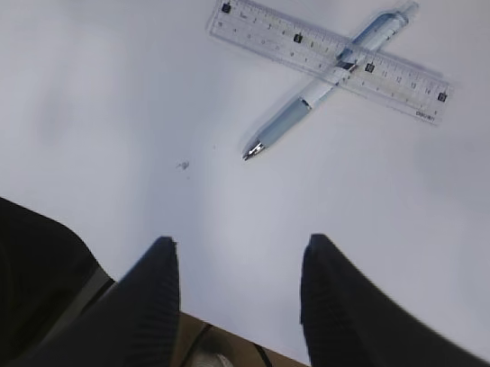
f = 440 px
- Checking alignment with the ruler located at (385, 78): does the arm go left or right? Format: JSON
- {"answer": "right"}
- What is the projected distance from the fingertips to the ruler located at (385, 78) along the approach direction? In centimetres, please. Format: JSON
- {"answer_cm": 18.0}
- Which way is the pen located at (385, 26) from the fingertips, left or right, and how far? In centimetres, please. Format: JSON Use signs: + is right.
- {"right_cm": 9.9}
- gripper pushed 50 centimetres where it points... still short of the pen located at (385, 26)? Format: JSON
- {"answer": false}
